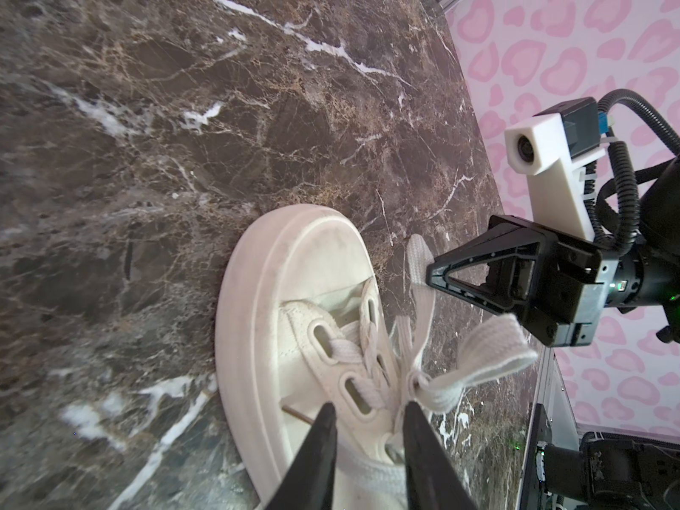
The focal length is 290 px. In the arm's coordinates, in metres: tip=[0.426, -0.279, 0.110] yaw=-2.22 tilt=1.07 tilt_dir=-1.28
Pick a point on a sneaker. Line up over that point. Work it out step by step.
Sneaker: pixel (304, 351)
Spot straight below the gripper: (269, 401)
Error right in the picture ≈ 0.013 m
Error up in the picture ≈ 0.021 m
Picture right, in the arm's axes = (cos(yaw), sin(yaw)) = (cos(-2.22), sin(-2.22)) = (-0.605, -0.797)
Picture up, in the arm's axes = (-sin(yaw), cos(yaw)) = (0.797, -0.605)
Move = error right × picture right + error up × picture up = 0.013 × (-0.605, -0.797) + 0.021 × (0.797, -0.605) = (0.009, -0.023) m
Target = tip + move = (0.426, -0.279) + (0.009, -0.023) = (0.435, -0.302) m
Distance to move = √(0.009² + (-0.023)²) = 0.025 m
Already lined up (within 0.02 m)? 0.025 ≥ 0.02, so no
